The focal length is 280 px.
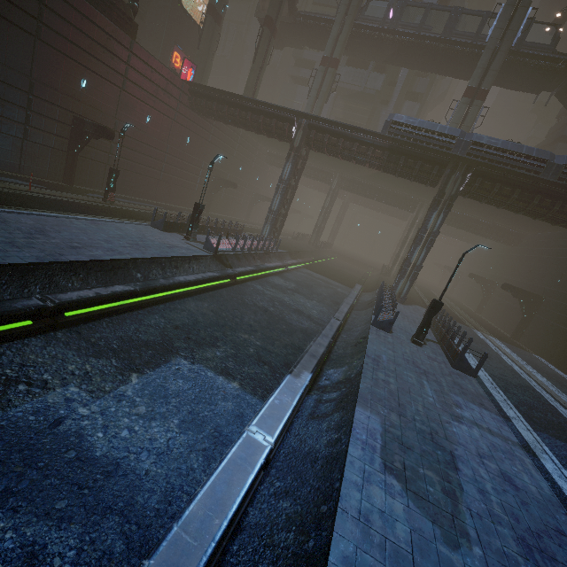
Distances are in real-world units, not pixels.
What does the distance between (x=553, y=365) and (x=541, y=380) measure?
8.75 metres

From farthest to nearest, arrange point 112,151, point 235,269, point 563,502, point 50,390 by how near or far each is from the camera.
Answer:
point 112,151 → point 235,269 → point 563,502 → point 50,390

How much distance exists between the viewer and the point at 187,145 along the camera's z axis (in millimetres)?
31562

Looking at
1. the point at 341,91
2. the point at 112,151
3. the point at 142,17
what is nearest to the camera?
the point at 112,151

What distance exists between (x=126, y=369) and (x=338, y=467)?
5.54 metres

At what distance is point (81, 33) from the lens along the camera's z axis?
756 inches

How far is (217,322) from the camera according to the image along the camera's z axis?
1153 cm

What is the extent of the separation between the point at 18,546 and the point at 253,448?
336 centimetres

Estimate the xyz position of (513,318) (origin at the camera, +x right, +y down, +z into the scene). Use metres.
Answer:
(25.68, 3.91, 31.67)

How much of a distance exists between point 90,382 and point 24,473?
2223mm

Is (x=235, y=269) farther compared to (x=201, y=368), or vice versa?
(x=235, y=269)

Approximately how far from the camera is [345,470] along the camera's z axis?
5246 mm

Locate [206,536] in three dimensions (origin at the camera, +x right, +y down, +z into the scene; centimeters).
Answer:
(-103, 342, 383)

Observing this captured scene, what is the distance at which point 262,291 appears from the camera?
1753cm

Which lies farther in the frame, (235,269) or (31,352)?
(235,269)

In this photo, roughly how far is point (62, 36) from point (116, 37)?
13.0ft

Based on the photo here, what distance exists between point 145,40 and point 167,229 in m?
33.1

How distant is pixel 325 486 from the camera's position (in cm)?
523

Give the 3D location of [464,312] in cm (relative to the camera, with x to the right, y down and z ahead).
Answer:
(2299, 365, 3597)

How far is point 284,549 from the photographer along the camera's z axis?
4.31 m

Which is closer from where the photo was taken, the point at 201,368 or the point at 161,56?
the point at 201,368

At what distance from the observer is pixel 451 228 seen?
52531 mm

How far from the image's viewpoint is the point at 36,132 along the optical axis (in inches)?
749
